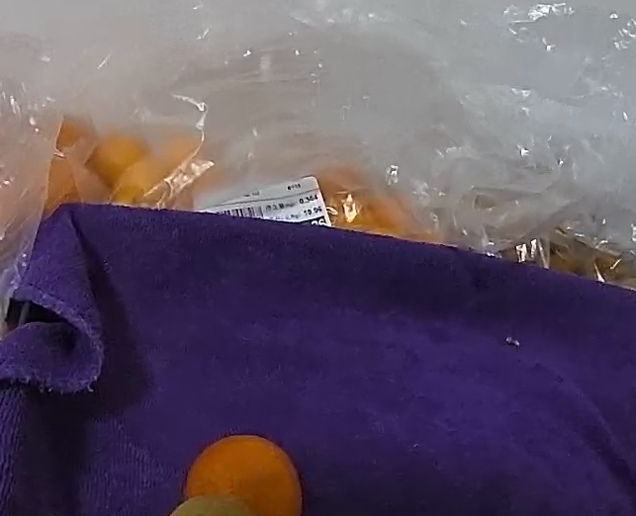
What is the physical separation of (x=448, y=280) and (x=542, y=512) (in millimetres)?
109

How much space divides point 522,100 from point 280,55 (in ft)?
0.456

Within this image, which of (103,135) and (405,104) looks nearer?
(103,135)

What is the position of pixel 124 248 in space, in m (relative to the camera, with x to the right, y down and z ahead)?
(-0.072, -0.005, 0.222)

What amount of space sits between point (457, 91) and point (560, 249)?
0.100 meters

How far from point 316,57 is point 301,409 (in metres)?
0.176

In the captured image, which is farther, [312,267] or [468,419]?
[312,267]

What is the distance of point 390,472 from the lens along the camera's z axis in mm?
193

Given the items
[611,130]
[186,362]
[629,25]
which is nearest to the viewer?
[186,362]

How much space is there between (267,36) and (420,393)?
0.182 meters

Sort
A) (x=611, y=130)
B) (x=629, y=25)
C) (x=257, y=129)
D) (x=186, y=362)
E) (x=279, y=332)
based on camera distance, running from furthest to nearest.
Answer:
(x=611, y=130)
(x=629, y=25)
(x=257, y=129)
(x=279, y=332)
(x=186, y=362)

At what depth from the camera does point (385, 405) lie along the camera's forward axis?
22.0 cm

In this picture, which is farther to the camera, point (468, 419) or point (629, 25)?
point (629, 25)

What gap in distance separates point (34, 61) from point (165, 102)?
6.6 centimetres

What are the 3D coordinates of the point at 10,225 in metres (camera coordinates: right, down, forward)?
(-0.108, -0.016, 0.199)

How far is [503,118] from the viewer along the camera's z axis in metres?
0.325

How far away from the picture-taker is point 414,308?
266 millimetres

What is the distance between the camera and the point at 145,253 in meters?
0.225

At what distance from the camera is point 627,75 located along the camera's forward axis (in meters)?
0.307

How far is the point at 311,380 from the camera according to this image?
0.726 ft

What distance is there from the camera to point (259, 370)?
21.8 centimetres

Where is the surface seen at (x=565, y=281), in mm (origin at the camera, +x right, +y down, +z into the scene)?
(124, 6, 288)

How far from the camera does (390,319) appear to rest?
0.261 m
